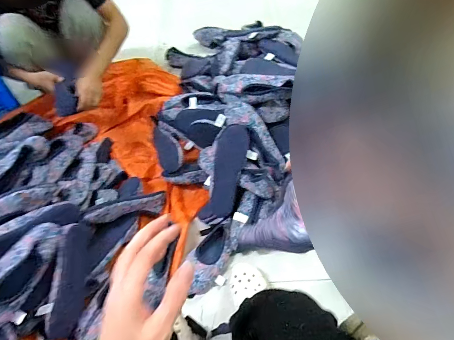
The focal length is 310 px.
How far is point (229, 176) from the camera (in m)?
0.89
